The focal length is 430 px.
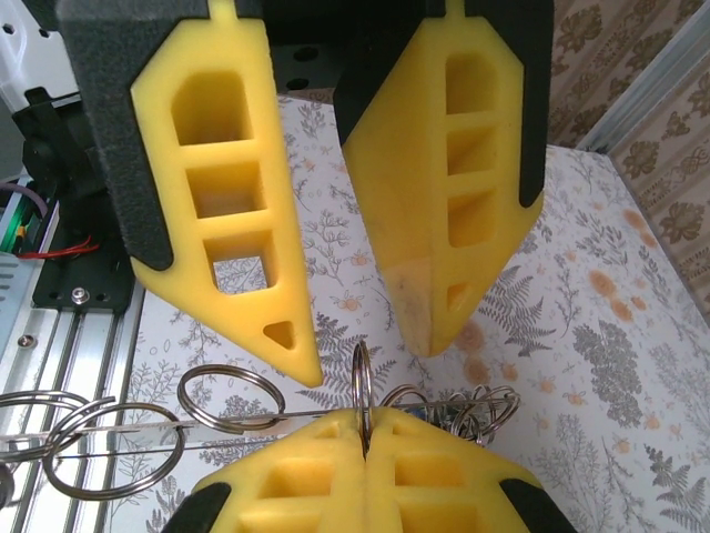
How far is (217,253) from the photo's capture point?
0.077 metres

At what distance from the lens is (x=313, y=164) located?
21.33 inches

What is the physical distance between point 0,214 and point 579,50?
2.572 feet

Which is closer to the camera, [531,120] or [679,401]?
[531,120]

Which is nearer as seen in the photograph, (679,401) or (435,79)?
(435,79)

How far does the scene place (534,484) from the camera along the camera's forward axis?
0.203 ft

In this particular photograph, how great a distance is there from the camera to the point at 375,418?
0.085 meters

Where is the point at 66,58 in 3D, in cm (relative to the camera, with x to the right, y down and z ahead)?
(-19.6, -14.0, 28.8)

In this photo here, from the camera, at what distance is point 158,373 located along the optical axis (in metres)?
0.355

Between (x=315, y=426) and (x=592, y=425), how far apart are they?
0.463 meters

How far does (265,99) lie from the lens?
0.212 ft

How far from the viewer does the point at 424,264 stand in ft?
0.278

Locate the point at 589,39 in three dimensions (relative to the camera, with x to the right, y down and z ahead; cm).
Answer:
(35.3, -34.6, 65.4)

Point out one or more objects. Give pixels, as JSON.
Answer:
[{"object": "keyring", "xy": [359, 371]}]

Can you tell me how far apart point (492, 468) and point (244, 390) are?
332 mm

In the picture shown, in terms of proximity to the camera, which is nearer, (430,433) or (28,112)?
(430,433)

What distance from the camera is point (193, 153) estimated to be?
0.209 ft
